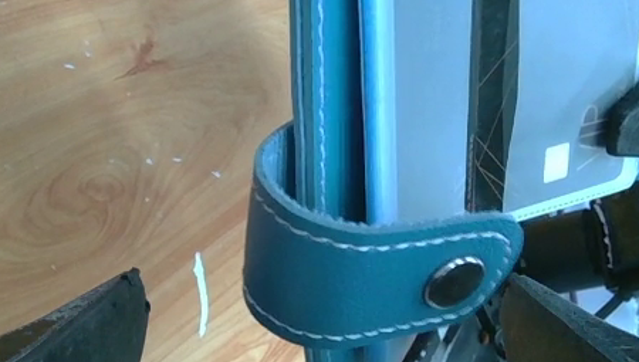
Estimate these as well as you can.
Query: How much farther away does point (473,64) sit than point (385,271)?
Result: 6.1 cm.
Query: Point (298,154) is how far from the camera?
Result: 9.1 cm.
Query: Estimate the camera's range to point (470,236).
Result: 8.6 cm.
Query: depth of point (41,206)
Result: 20.6 cm.
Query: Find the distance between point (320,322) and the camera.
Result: 8.9 cm.
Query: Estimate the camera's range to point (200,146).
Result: 27.0 cm.
